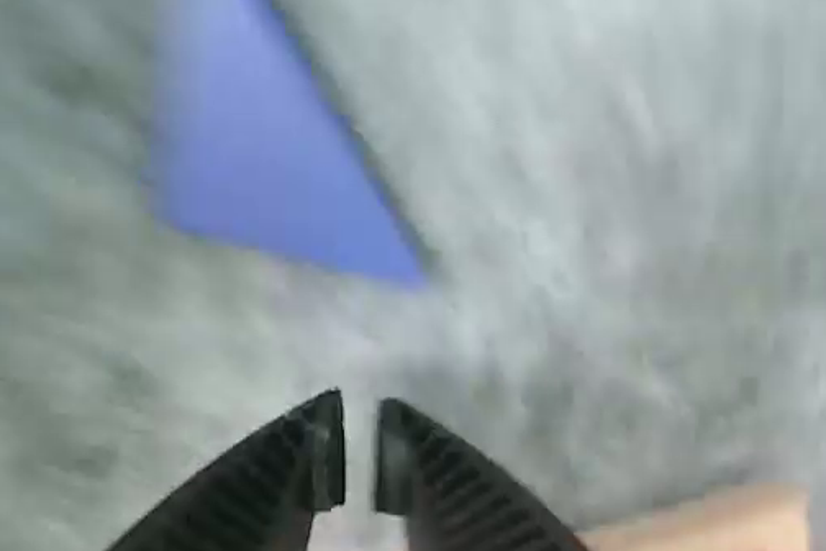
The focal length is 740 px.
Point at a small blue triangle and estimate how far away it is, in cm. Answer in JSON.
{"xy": [261, 166], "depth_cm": 13.1}
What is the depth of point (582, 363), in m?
0.152
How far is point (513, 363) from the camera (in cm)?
15.1
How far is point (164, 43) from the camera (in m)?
0.124
